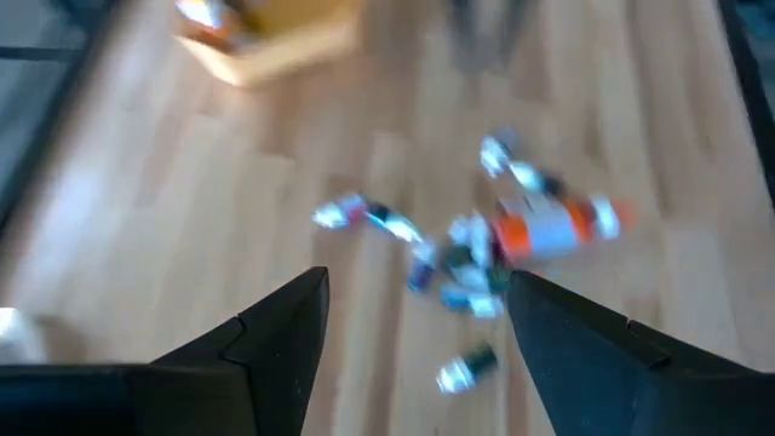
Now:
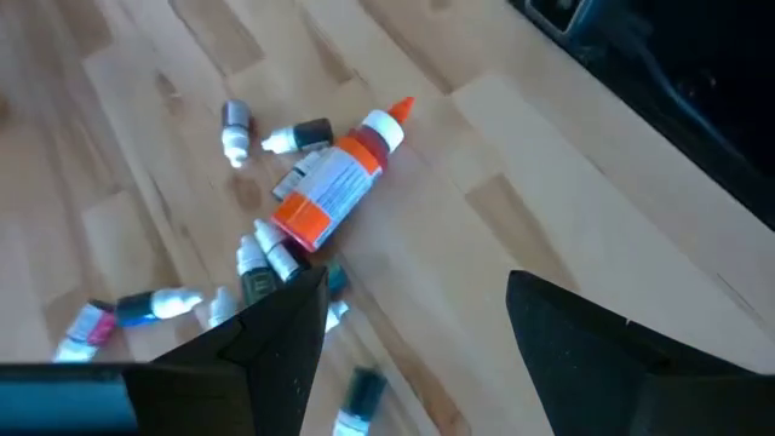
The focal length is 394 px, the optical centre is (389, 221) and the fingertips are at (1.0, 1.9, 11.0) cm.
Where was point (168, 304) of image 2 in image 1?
[397, 225]
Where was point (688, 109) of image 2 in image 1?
out of view
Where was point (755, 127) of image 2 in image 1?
out of view
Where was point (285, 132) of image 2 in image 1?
[535, 172]
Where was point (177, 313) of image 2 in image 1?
[401, 235]
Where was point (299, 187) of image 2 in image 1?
[523, 216]
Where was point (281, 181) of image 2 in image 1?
[509, 197]
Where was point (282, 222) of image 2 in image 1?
[502, 231]
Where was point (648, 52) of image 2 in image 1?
out of view
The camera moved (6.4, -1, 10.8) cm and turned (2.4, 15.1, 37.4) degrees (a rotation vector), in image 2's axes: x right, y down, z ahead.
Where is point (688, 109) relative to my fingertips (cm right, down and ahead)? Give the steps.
In image 1: out of view, so can't triangulate
Estimated depth ≈ 25.4 cm
Right of the camera ≈ 19.5 cm
Down from the camera ≈ -7.3 cm
Offset = (right, down, depth) − fingertips = (19.5, -7.3, 25.4) − (1.0, 1.9, 11.0) = (18.5, -9.2, 14.4) cm
Between the fingers? no
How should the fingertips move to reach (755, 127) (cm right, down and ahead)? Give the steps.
In image 1: out of view, so can't triangulate
Estimated depth ≈ 23.6 cm
Right of the camera ≈ 22.2 cm
Down from the camera ≈ -5.7 cm
Offset = (right, down, depth) − fingertips = (22.2, -5.7, 23.6) − (1.0, 1.9, 11.0) = (21.2, -7.6, 12.6) cm
Between the fingers? no
